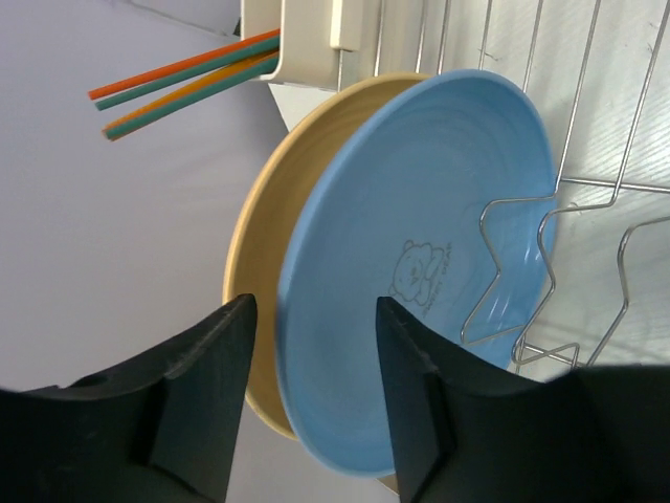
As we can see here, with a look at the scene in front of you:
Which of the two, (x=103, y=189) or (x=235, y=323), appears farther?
(x=103, y=189)

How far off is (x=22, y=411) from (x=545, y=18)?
1.002 feet

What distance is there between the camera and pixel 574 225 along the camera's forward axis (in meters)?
0.25

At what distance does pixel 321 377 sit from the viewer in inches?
7.10

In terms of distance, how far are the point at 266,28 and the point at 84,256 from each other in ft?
0.63

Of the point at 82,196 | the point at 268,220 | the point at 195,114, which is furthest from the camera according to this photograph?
the point at 195,114

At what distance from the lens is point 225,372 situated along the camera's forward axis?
106 millimetres

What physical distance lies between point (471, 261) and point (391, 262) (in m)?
0.06

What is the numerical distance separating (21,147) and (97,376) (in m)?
0.28

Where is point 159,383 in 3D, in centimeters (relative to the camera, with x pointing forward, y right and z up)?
(7.2, -3.1, -2.2)

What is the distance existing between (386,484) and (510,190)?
0.28 m

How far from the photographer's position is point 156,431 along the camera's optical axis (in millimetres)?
65

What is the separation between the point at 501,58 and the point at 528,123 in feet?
0.29

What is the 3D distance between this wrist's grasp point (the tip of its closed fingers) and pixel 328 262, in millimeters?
27

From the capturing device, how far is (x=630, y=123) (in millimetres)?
225

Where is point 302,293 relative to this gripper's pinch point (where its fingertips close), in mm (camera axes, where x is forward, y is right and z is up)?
(11, -6, 3)

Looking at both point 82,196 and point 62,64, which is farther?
point 62,64

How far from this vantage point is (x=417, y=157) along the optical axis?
0.609 feet

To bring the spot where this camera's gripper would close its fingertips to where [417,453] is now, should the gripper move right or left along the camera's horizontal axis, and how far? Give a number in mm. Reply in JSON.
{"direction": "right", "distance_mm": 22}

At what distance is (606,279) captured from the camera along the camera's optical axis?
243 mm

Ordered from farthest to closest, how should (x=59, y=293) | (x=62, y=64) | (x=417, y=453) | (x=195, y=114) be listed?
1. (x=195, y=114)
2. (x=62, y=64)
3. (x=59, y=293)
4. (x=417, y=453)

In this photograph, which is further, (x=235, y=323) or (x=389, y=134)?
(x=389, y=134)

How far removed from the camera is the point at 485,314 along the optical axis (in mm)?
252

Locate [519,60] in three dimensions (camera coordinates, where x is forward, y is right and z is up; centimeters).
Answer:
(25.6, 12.0, 12.5)

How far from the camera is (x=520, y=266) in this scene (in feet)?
0.83

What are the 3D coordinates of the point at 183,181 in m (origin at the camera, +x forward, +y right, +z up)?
(0.352, -0.127, 0.066)

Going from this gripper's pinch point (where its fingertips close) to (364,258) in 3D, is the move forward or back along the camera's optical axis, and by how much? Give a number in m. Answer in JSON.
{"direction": "forward", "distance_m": 0.038}
